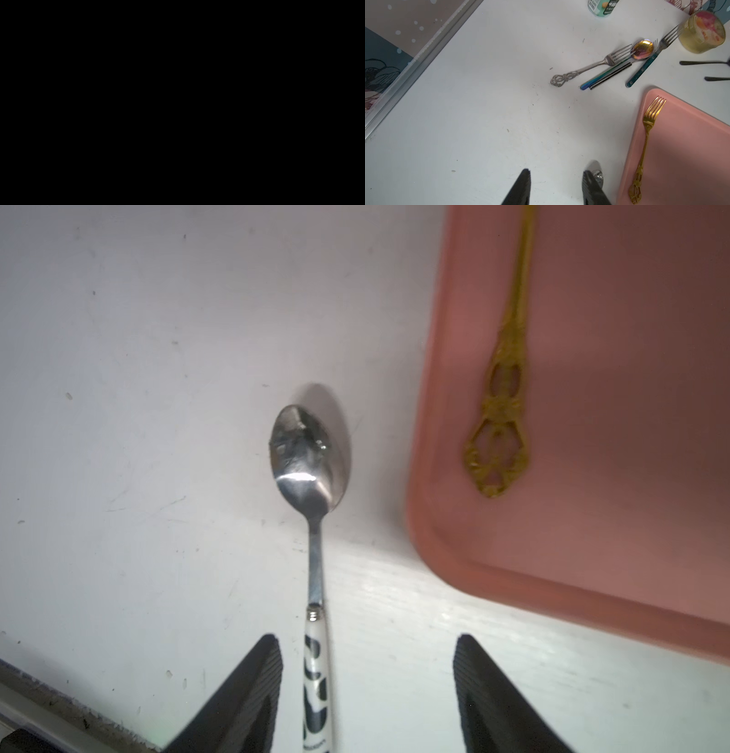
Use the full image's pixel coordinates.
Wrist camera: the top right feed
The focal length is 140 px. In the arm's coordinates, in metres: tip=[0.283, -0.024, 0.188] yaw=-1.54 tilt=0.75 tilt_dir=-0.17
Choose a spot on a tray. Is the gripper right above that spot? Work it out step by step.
Tray: pixel (709, 168)
Where the gripper would land: (540, 150)
Offset right in the image ≈ 0.364 m
Offset up in the image ≈ -0.041 m
Image right, in the arm's axes = (cos(yaw), sin(yaw)) = (cos(-1.54), sin(-1.54)) = (0.031, -1.000)
Image up, in the arm's axes = (-sin(yaw), cos(yaw)) = (1.000, 0.031)
Move = offset right · image right + offset up · image up = 0.364 · (0.031, -1.000) + (-0.041) · (1.000, 0.031) = (-0.030, -0.365) m
Goal = tip + move = (0.283, -0.024) + (-0.030, -0.365) = (0.253, -0.389) m
Length of the move = √((-0.030)² + (-0.365)²) = 0.366 m
Lined up (within 0.02 m)? 0.366 ≥ 0.02, so no
